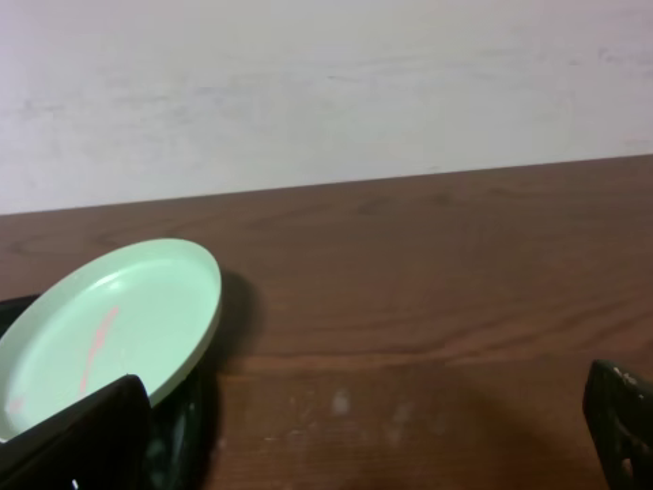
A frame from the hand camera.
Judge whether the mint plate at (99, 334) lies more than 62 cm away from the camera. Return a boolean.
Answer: False
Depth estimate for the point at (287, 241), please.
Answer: 49.5 cm
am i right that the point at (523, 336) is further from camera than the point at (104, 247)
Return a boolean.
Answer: False
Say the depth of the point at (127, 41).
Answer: 53.4 cm
